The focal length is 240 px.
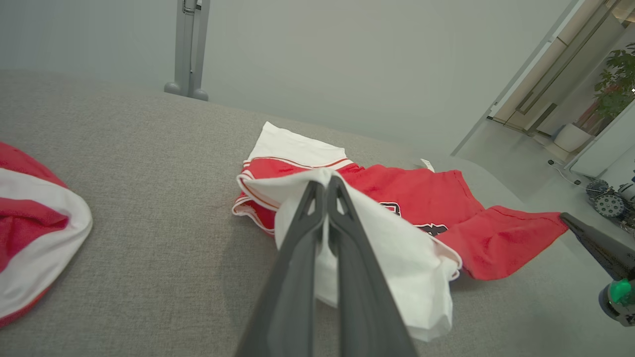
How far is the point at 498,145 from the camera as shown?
2.647 m

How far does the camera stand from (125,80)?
0.570 m

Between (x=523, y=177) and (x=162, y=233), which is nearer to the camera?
(x=162, y=233)

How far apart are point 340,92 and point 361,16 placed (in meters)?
0.196

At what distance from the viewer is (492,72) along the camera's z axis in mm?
731

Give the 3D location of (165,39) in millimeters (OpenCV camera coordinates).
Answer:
(-345, -298, 538)

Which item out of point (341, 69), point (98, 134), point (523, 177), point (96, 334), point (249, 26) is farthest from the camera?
point (523, 177)

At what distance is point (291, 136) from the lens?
0.372 metres

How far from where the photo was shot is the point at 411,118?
0.800 m

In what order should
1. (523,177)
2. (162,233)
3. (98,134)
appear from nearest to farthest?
(162,233) → (98,134) → (523,177)

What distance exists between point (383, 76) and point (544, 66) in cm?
331.4

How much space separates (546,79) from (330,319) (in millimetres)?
3966

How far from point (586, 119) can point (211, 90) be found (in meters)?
4.475

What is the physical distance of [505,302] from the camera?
0.279 meters

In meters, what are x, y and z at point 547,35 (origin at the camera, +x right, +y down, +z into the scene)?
(0.682, -0.400, 0.676)

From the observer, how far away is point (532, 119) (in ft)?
10.126

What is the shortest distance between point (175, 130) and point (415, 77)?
66.5 cm

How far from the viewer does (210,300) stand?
17.1 centimetres

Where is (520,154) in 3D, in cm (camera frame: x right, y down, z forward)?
(224.6, -17.7, 260.6)

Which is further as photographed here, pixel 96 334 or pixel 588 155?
pixel 588 155

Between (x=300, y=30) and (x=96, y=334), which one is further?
(x=300, y=30)

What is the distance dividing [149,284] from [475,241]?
320 millimetres

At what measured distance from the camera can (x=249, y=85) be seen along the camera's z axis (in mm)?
649
